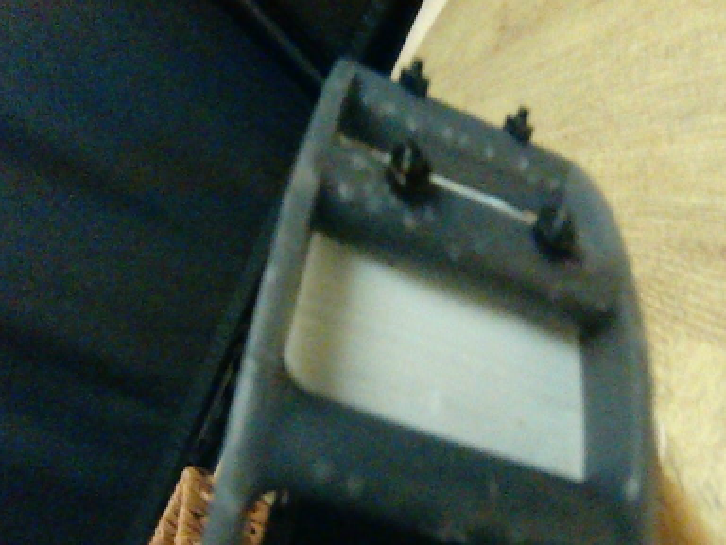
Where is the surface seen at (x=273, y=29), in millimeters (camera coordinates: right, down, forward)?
(-129, -324, 725)

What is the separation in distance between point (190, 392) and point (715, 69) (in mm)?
657

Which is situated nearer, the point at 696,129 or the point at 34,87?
the point at 696,129

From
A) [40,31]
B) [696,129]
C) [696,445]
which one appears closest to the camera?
[696,445]

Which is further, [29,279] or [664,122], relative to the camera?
[29,279]

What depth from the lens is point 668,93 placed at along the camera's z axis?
0.735ft

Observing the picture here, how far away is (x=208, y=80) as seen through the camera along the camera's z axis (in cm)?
71.1

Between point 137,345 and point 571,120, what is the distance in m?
0.59

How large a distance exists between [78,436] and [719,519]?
690 millimetres

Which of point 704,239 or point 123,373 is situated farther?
point 123,373

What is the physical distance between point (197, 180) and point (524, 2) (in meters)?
0.46

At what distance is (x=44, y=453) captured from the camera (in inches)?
24.44

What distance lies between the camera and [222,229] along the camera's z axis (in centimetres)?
72.4

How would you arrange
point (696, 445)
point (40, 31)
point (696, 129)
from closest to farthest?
point (696, 445) → point (696, 129) → point (40, 31)

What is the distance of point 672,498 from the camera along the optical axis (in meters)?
0.14

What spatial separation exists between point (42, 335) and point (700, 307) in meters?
0.68

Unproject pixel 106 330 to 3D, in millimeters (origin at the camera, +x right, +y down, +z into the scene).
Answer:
(-328, 72, 657)

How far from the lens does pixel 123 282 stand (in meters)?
0.67

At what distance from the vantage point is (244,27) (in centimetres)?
72.5

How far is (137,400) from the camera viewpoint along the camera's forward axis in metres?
0.67

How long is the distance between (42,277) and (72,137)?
0.17 metres

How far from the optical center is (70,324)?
64.0cm

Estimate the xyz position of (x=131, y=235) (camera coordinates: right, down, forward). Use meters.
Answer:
(-0.302, -0.047, 0.672)
